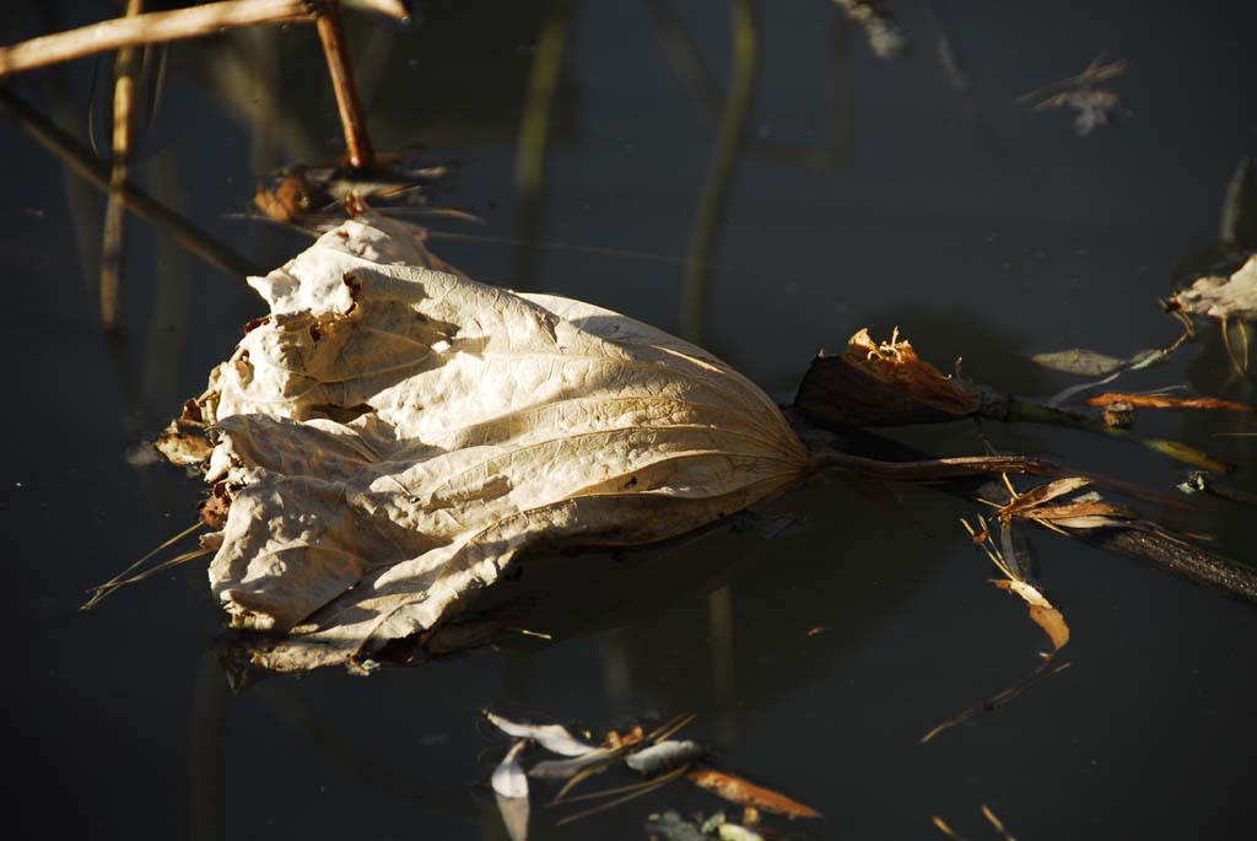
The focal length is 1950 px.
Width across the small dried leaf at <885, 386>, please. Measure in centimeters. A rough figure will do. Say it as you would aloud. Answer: four centimetres
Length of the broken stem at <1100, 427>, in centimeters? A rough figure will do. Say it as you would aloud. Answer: eleven centimetres
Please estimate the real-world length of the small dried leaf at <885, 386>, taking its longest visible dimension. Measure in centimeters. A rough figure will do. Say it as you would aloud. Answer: nine centimetres
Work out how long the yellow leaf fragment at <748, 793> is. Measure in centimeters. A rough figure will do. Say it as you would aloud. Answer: five centimetres
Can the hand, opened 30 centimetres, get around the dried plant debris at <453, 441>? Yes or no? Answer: yes
